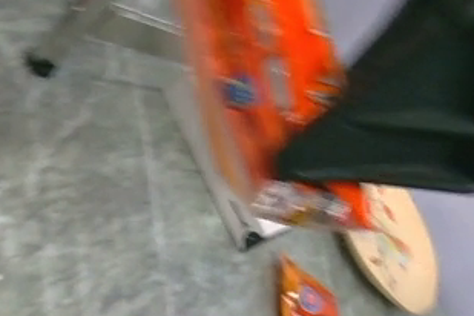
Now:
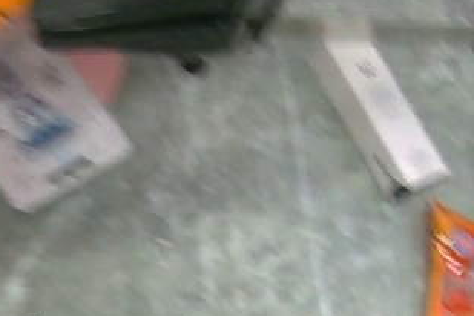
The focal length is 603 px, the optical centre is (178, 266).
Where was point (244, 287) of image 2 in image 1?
out of view
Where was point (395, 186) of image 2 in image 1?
[247, 233]
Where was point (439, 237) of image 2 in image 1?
[288, 291]
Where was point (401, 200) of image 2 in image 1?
[250, 249]
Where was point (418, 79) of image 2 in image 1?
hidden
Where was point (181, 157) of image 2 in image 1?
[21, 171]
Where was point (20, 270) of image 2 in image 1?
out of view
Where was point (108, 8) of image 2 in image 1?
moved
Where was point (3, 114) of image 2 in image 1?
out of view
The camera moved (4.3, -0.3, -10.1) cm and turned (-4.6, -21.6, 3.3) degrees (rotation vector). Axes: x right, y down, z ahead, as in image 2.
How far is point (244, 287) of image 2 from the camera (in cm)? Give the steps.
In image 1: out of view, so can't triangulate
Depth by eye: about 49.4 cm
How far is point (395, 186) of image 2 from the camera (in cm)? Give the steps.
In image 1: (247, 233)
Lens distortion: small
Corrected for the turn = (247, 233) rotated by (4.6, 21.6, -3.3) degrees = (498, 165)
Shift in x = 498 - 395 = 103 px
Pixels from centre = 498 - 178 = 320 px
Depth = (focal length * move right - pixels from centre * move ahead) / shift = (603 * 4.3 - 320 * (-10.1)) / 103 = (2592.9 - (-3232)) / 103 = 5824.9 / 103 = 56.6 cm
